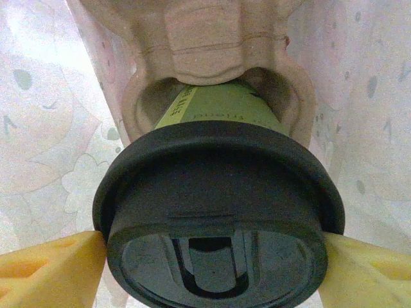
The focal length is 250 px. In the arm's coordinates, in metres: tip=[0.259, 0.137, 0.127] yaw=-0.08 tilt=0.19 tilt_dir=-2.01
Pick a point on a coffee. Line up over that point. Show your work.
Coffee: at (218, 186)
Going straight down, the gripper lands at: (207, 244)
Error right in the image ≈ 0.003 m
Error up in the image ≈ 0.034 m
Image right, in the arm's axes = (cos(yaw), sin(yaw)) = (cos(-0.08), sin(-0.08)) = (0.997, -0.080)
Image up, in the arm's axes = (-sin(yaw), cos(yaw)) = (0.080, 0.997)
Move = error right * image right + error up * image up = 0.003 * (0.997, -0.080) + 0.034 * (0.080, 0.997) = (0.006, 0.034) m
Target = tip + move = (0.259, 0.137) + (0.006, 0.034) = (0.265, 0.171) m
Distance to move = sqrt(0.006^2 + 0.034^2) = 0.035 m
Lined up to begin with (within 0.02 m)? 0.035 >= 0.02, so no
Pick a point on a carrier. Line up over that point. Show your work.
Carrier: at (212, 45)
Going straight down, the gripper lands at: (207, 244)
Error right in the image ≈ -0.002 m
Error up in the image ≈ 0.054 m
Image right, in the arm's axes = (cos(yaw), sin(yaw)) = (cos(-0.08), sin(-0.08)) = (0.997, -0.080)
Image up, in the arm's axes = (-sin(yaw), cos(yaw)) = (0.080, 0.997)
Move = error right * image right + error up * image up = -0.002 * (0.997, -0.080) + 0.054 * (0.080, 0.997) = (0.002, 0.054) m
Target = tip + move = (0.259, 0.137) + (0.002, 0.054) = (0.261, 0.191) m
Distance to move = sqrt(0.002^2 + 0.054^2) = 0.054 m
Lined up to begin with (within 0.02 m)? 0.054 >= 0.02, so no
